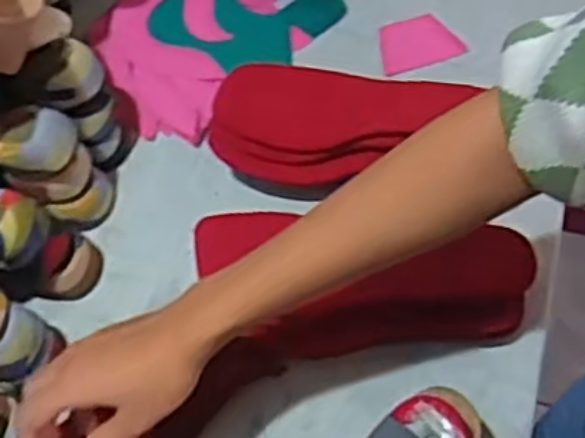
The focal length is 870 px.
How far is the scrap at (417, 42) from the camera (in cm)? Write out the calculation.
Opposite edges: (382, 64), (465, 43)
Physical size ≈ 8.1 cm
Size in the image = √((465 − 382)² + (64 − 43)²) = 86 px
Distance from the camera = focal length × physical size ÷ size in the image = 870 × 8.1 ÷ 86 = 81.9 cm
